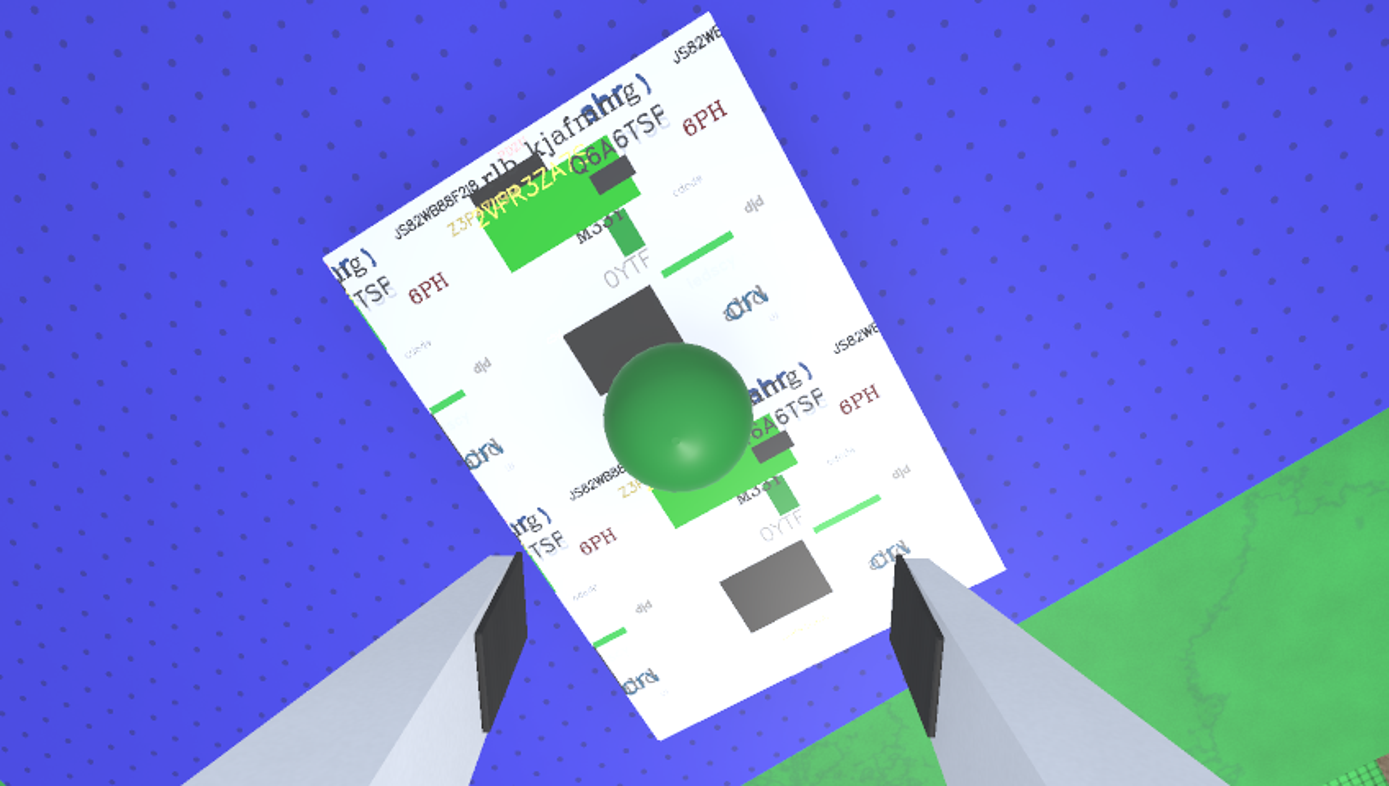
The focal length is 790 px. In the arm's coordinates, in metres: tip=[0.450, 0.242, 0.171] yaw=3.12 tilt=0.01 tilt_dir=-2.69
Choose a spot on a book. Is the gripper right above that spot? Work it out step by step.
Book: pixel (623, 274)
Going straight down, the gripper lands at: (705, 456)
Error right in the image ≈ -0.025 m
Error up in the image ≈ 0.043 m
Image right, in the arm's axes = (cos(yaw), sin(yaw)) = (cos(3.12), sin(3.12)) = (-1.000, 0.022)
Image up, in the arm's axes = (-sin(yaw), cos(yaw)) = (-0.022, -1.000)
Move = error right * image right + error up * image up = -0.025 * (-1.000, 0.022) + 0.043 * (-0.022, -1.000) = (0.024, -0.044) m
Goal = tip + move = (0.450, 0.242) + (0.024, -0.044) = (0.474, 0.198) m
Distance to move = sqrt(0.024^2 + (-0.044)^2) = 0.050 m
Lined up (within 0.02 m)? 0.050 >= 0.02, so no
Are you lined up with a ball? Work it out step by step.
Ball: pixel (678, 416)
Going straight down, the gripper lands at: (705, 456)
Error right in the image ≈ -0.007 m
Error up in the image ≈ 0.011 m
Image right, in the arm's axes = (cos(yaw), sin(yaw)) = (cos(3.12), sin(3.12)) = (-1.000, 0.022)
Image up, in the arm's axes = (-sin(yaw), cos(yaw)) = (-0.022, -1.000)
Move = error right * image right + error up * image up = -0.007 * (-1.000, 0.022) + 0.011 * (-0.022, -1.000) = (0.007, -0.011) m
Goal = tip + move = (0.450, 0.242) + (0.007, -0.011) = (0.457, 0.231) m
Distance to move = sqrt(0.007^2 + (-0.011)^2) = 0.013 m
Lined up (within 0.02 m)? 0.013 < 0.02, so yes
